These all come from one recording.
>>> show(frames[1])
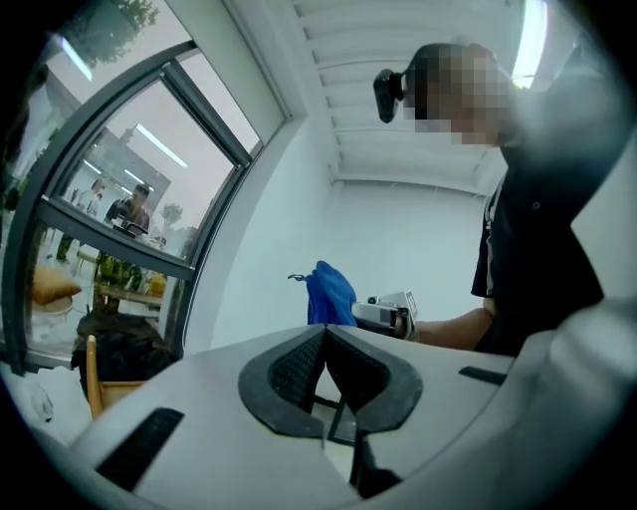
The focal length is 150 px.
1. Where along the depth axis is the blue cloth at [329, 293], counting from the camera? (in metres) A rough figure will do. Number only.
0.2
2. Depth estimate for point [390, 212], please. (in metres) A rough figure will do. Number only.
1.6
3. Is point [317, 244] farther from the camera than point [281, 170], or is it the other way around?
point [317, 244]
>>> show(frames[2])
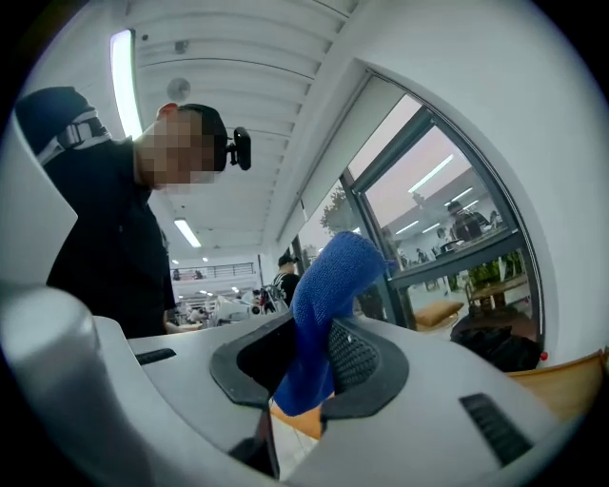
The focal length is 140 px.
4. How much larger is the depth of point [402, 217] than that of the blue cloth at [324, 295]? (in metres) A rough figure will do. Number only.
0.8
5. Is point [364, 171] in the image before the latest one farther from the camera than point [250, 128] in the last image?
Yes
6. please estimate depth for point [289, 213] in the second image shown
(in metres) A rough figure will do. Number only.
2.6
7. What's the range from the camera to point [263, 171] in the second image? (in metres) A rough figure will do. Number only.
2.0
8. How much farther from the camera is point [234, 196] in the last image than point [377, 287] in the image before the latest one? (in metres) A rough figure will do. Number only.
0.9
